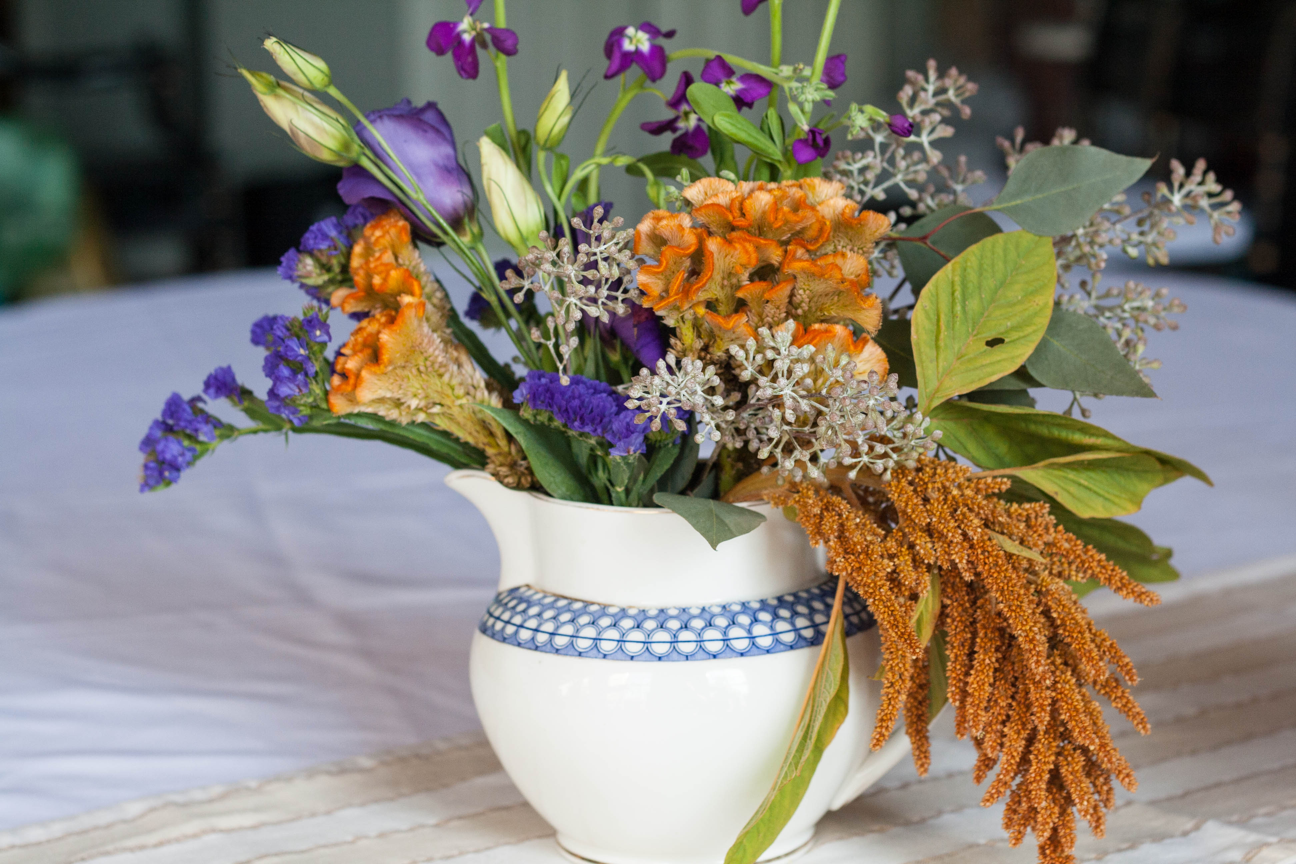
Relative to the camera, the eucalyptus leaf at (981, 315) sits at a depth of 54.5 centimetres.
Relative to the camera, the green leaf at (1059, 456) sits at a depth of 55.3 centimetres.
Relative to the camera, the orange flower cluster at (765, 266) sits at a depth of 53.4 centimetres.
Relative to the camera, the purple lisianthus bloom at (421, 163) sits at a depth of 56.0 centimetres.
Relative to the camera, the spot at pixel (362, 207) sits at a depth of 58.4 centimetres.
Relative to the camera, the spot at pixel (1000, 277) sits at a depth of 54.5 centimetres.
